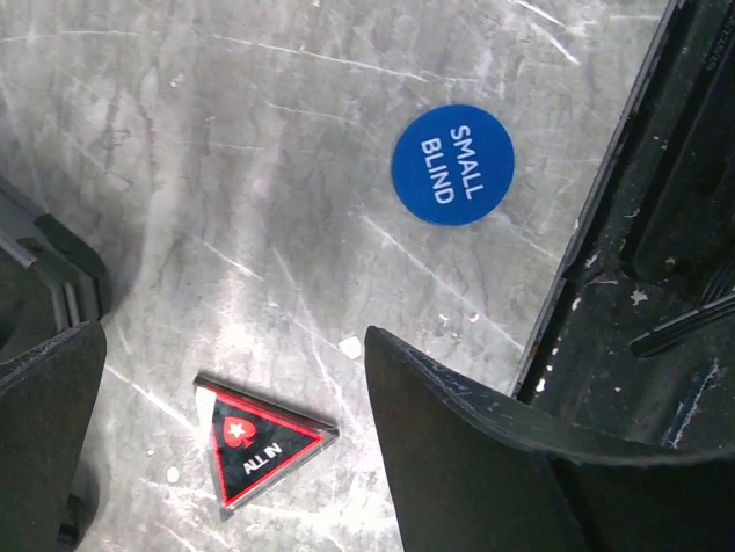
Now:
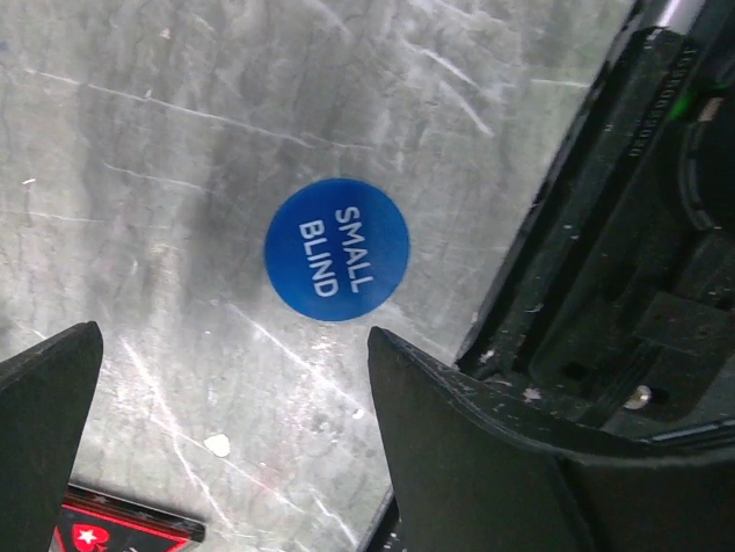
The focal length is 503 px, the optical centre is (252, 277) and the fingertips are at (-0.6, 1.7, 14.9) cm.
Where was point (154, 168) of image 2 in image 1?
[305, 104]
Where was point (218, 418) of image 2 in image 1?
[351, 320]
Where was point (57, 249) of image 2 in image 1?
[227, 173]
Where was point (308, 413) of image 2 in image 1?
[430, 316]
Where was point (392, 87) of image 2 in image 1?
[492, 31]
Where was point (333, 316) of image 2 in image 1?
[451, 221]
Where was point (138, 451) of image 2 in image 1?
[282, 353]
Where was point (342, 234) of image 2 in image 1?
[456, 149]
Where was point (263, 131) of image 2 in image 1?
[390, 71]
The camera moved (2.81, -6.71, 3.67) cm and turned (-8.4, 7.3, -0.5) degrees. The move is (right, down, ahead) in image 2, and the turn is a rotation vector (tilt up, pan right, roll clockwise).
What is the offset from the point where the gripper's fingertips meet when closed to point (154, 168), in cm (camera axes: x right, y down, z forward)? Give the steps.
Match in image 1: (305, 104)
Lens distortion: small
Corrected for the turn = (305, 104) rotated by (8.4, -7.3, 0.5) degrees = (244, 18)
Disparity in y = 18 - 168 = -150 px
Pixels from centre = 18 - 277 = -259 px
Depth = (focal length * move down - pixels from centre * move ahead) / disparity = (503 * (-6.71) - (-259) * 3.67) / (-150) = (-3375.13 - (-950.53)) / (-150) = -2424.6 / (-150) = 16.2 cm
Right of the camera = (x - centre x) * depth / focal length = (154 - 252) * 16.2 / 503 = -3.2 cm
Down from the camera = (y - centre y) * depth / focal length = (168 - 277) * 16.2 / 503 = -3.5 cm
From the fingertips = (right, down, depth) - fingertips = (-3.2, -3.5, 16.2) - (-0.6, 1.7, 14.9) = (-2.6, -5.2, 1.3) cm
Between the fingers? no
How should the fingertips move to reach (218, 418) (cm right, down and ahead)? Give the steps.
Match in image 1: (351, 320)
Lens distortion: small
Corrected for the turn = (351, 320) rotated by (8.4, -7.3, 0.5) degrees = (285, 246)
Disparity in y = 246 - 418 = -172 px
Pixels from centre = 246 - 277 = -31 px
Depth = (focal length * move down - pixels from centre * move ahead) / disparity = (503 * (-6.71) - (-31) * 3.67) / (-172) = (-3375.13 - (-113.77)) / (-172) = -3261.36 / (-172) = 19.0 cm
Right of the camera = (x - centre x) * depth / focal length = (218 - 252) * 19.0 / 503 = -1.3 cm
Down from the camera = (y - centre y) * depth / focal length = (418 - 277) * 19.0 / 503 = 5.3 cm
From the fingertips = (right, down, depth) - fingertips = (-1.3, 5.3, 19.0) - (-0.6, 1.7, 14.9) = (-0.7, 3.6, 4.1) cm
Between the fingers? no
